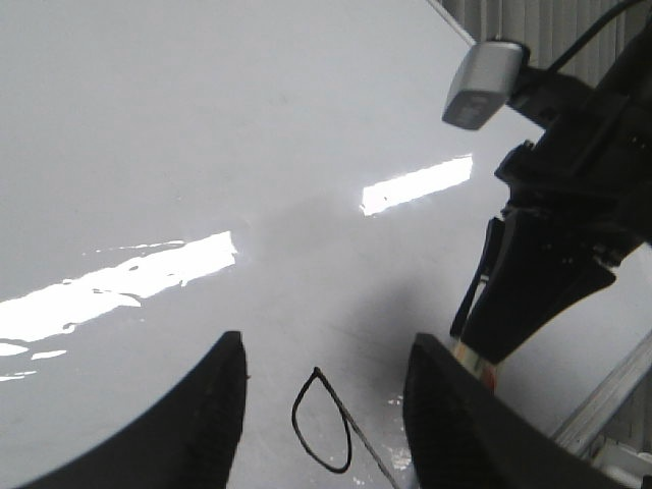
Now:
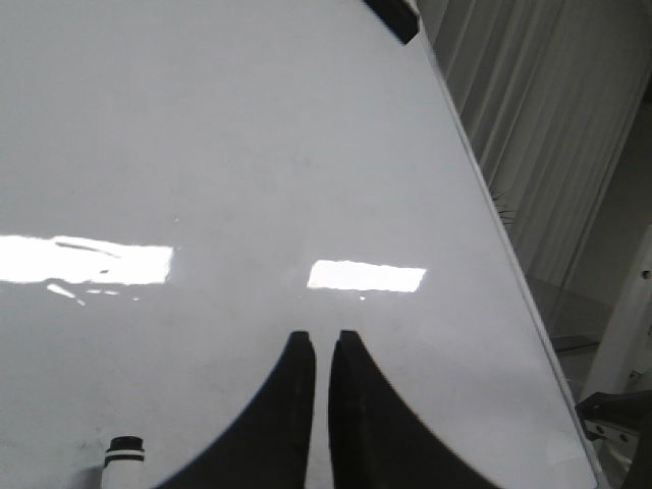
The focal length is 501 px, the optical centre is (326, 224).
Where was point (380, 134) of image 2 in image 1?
[351, 41]
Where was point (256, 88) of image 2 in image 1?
[209, 47]
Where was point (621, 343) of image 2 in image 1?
out of view
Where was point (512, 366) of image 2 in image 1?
hidden
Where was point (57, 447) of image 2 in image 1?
hidden
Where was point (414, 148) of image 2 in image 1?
[391, 40]
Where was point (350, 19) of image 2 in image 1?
out of view
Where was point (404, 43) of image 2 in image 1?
out of view
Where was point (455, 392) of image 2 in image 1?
hidden
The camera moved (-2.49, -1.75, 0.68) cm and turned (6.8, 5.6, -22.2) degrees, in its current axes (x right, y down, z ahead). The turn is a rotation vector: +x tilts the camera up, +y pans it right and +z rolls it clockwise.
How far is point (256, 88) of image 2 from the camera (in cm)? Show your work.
Match in image 1: (209, 47)
Lens distortion: small
With the camera's turn undone = (209, 47) rotated by (-6.8, -5.6, 22.2) degrees = (227, 68)
Shift in x = 227 - 256 = -29 px
Pixels from centre = 227 - 326 = -99 px
Depth = (focal length · move right - pixels from centre · move ahead) / shift = (501 · (-2.49) - (-99) · 0.68) / (-29) = (-1247.49 - (-67.32)) / (-29) = -1180.17 / (-29) = 40.7 cm
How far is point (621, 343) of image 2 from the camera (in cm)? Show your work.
Match in image 1: out of view, so can't triangulate
Depth by eye ≈ 58.5 cm
